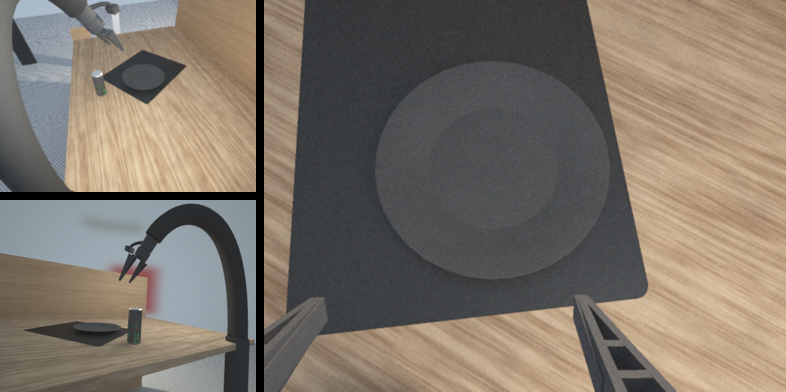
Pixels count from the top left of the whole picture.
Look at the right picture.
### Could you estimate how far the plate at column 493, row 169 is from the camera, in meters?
Depth: 0.409 m.

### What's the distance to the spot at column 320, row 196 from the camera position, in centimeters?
It's roughly 38.8 cm from the lens.

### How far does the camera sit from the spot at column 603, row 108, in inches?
Estimated at 17.6 in.

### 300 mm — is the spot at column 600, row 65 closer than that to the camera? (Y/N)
N

